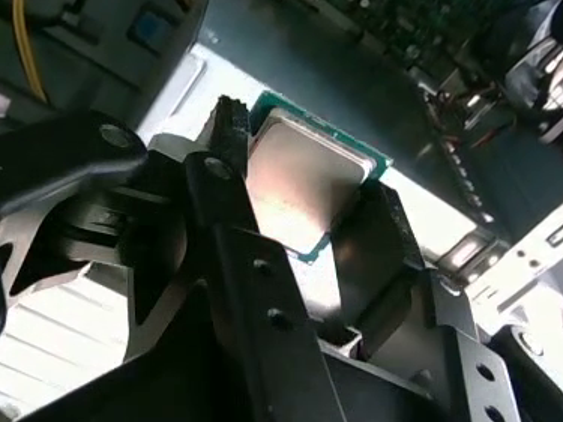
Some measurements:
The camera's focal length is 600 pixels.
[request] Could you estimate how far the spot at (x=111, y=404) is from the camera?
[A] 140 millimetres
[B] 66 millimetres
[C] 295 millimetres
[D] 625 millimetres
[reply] [B] 66 millimetres
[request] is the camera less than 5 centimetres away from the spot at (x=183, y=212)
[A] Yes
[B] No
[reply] [B] No
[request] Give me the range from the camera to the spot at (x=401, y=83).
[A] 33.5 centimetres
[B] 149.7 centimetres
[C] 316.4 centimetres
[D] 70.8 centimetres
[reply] [A] 33.5 centimetres
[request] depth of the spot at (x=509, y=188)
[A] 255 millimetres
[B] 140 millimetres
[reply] [A] 255 millimetres
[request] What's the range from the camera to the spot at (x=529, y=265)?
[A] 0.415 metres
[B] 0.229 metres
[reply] [B] 0.229 metres
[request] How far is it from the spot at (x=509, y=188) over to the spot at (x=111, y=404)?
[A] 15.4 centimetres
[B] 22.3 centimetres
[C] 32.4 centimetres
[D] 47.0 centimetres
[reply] [B] 22.3 centimetres
